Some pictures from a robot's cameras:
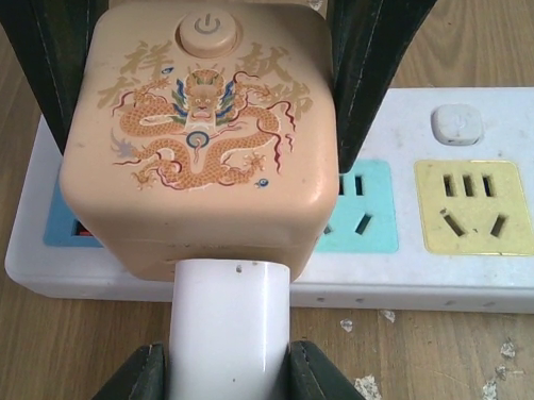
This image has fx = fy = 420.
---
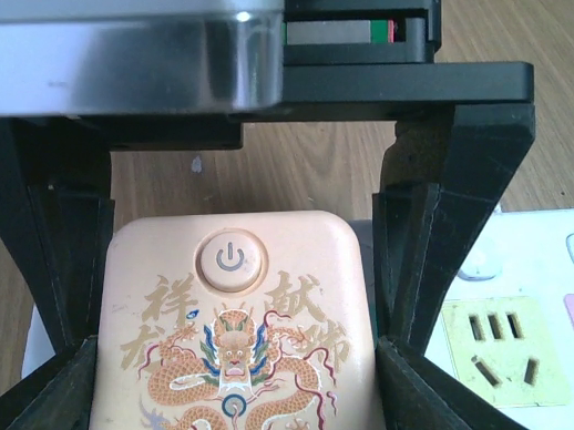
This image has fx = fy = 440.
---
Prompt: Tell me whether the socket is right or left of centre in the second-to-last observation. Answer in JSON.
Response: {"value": "right"}

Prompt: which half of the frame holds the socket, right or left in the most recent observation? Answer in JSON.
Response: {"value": "right"}

